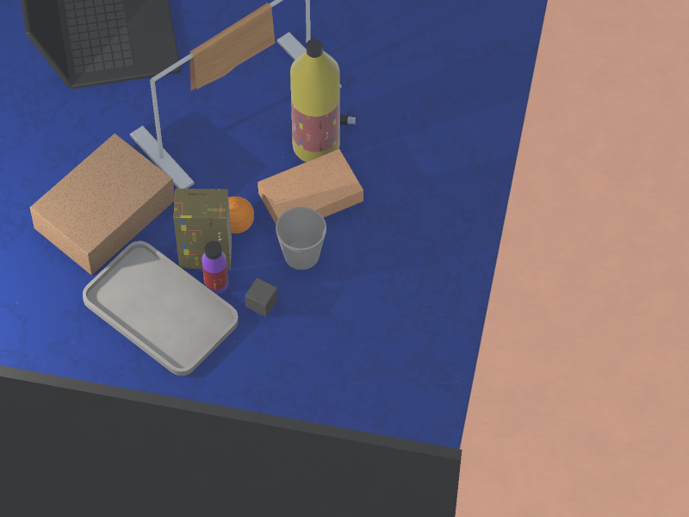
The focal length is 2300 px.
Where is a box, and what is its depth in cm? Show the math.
Pixel: (313, 187)
Opposite edges: (267, 209), (353, 174)
Size in pixels = √((353 - 267)² + (209 - 174)²) = 93 px
Real size ≈ 17.2 cm
Distance = focal length · real size / size in pixels = 2300 · 17.2 / 93 = 425.4 cm
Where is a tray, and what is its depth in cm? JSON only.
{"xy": [160, 308], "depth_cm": 411.5}
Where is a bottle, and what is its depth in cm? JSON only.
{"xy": [214, 268], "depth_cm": 405.9}
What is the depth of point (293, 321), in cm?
410.4
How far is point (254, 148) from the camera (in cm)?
429.4
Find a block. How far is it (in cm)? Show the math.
Pixel: (261, 297)
Opposite edges: (248, 290), (274, 303)
Size in pixels = √((274 - 248)² + (303 - 290)²) = 29 px
Real size ≈ 5.0 cm
Distance = focal length · real size / size in pixels = 2300 · 5.0 / 29 = 396.6 cm
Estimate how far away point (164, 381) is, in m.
4.042
